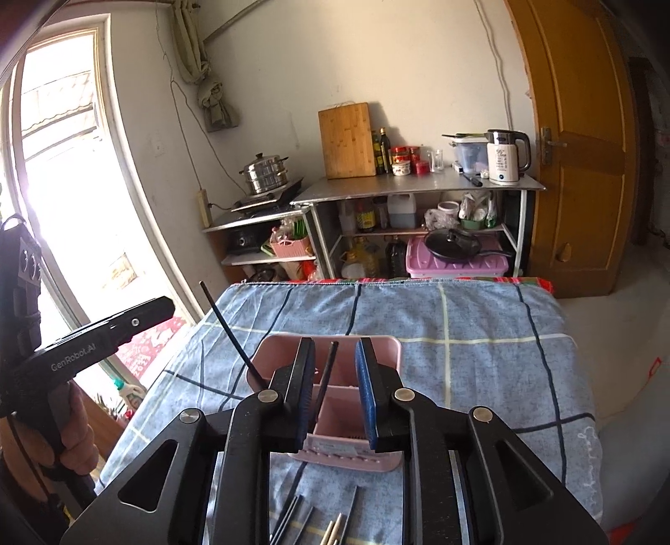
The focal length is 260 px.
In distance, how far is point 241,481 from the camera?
4.3cm

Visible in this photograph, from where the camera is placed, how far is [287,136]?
1.452m

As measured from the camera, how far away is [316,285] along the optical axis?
588 mm

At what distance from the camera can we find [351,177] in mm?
1418

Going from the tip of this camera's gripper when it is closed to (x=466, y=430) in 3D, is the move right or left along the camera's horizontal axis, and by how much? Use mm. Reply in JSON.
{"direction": "right", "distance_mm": 40}

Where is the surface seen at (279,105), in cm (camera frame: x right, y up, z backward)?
(-34.1, 111.5, -133.2)

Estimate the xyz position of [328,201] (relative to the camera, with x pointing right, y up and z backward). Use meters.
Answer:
(-0.025, 0.442, -1.387)

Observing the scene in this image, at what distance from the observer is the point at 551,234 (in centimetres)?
96.7

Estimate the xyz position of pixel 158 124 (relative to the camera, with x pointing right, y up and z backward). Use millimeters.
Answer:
(-990, 889, -1006)

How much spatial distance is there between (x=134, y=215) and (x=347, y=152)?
4.211 feet

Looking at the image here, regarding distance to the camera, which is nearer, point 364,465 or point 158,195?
point 364,465

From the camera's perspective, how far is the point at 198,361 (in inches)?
18.01

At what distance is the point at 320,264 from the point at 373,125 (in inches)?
34.30

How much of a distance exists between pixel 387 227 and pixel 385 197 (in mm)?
179

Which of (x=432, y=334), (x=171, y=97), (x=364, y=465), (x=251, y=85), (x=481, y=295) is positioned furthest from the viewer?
(x=251, y=85)

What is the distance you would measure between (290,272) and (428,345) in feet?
4.746

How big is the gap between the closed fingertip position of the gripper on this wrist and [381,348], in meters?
0.126

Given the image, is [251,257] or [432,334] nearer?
[432,334]

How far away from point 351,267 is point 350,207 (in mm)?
354

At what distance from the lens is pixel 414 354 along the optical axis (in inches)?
14.63

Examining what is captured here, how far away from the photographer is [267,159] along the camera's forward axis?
1.276 meters

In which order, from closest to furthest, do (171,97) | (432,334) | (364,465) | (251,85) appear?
(364,465), (432,334), (171,97), (251,85)

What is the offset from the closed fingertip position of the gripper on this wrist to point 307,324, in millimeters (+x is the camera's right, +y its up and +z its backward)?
(-50, -45, -357)

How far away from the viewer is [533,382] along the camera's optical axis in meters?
0.259

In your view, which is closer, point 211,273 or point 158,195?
point 158,195

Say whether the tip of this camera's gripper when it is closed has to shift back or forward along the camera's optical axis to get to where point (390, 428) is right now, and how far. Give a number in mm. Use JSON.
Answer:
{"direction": "back", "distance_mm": 62}

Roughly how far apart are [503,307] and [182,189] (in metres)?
1.586
